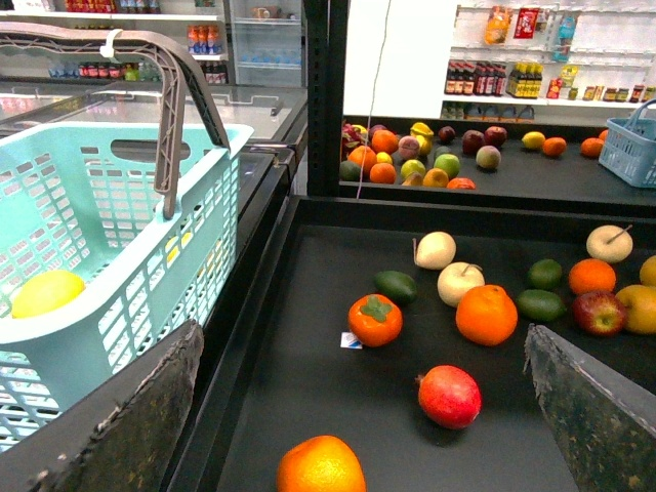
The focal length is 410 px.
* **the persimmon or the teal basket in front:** The teal basket.
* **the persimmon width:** 8.2 cm.
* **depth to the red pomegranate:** 51.3 cm.
